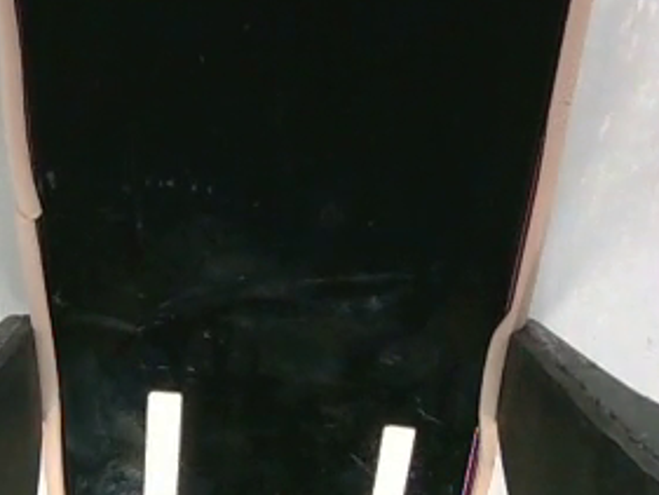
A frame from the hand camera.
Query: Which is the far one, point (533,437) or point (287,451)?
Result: point (287,451)
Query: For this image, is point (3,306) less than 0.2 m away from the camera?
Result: Yes
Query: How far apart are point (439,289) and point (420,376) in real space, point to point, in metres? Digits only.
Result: 0.016
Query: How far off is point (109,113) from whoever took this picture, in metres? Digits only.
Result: 0.129
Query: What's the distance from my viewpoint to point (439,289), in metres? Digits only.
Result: 0.143
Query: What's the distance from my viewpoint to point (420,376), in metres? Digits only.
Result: 0.150
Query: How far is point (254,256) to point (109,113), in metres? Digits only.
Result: 0.030
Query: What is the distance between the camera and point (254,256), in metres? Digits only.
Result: 0.139
